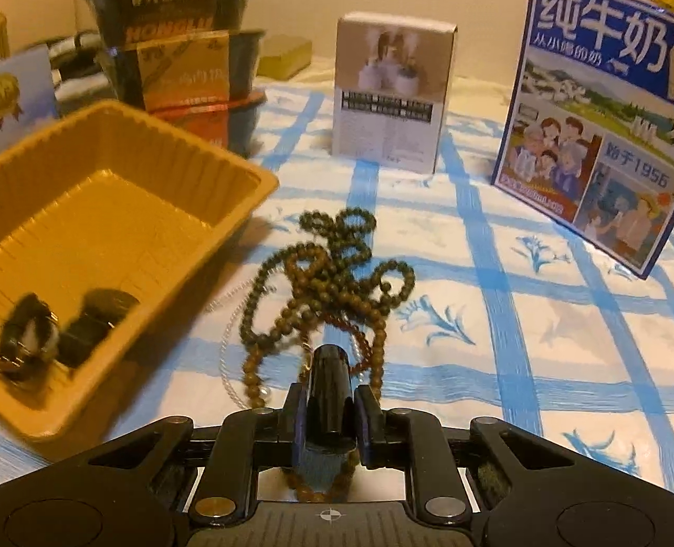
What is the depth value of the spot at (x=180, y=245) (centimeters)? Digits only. 32.5
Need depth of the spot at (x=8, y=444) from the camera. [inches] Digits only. 6.3
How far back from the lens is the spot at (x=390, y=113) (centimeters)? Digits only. 44.5
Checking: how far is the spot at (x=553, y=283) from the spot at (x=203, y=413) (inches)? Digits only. 11.9
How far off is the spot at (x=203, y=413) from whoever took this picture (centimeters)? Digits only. 20.3
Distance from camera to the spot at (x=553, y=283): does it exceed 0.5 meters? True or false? false
